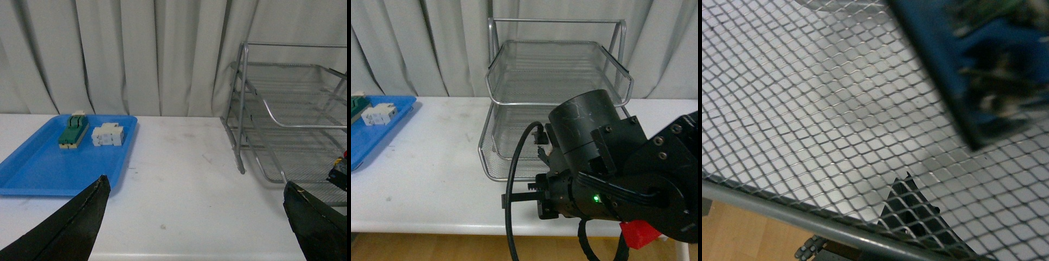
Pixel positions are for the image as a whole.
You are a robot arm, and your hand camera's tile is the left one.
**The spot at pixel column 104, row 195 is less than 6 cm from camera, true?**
no

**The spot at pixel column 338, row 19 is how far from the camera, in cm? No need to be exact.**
57 cm

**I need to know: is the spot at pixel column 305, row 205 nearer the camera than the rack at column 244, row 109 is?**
yes

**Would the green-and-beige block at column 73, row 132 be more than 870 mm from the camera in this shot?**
no

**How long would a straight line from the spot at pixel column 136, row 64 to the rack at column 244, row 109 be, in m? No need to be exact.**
0.33 m

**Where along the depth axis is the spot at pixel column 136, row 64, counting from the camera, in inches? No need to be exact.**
25 in

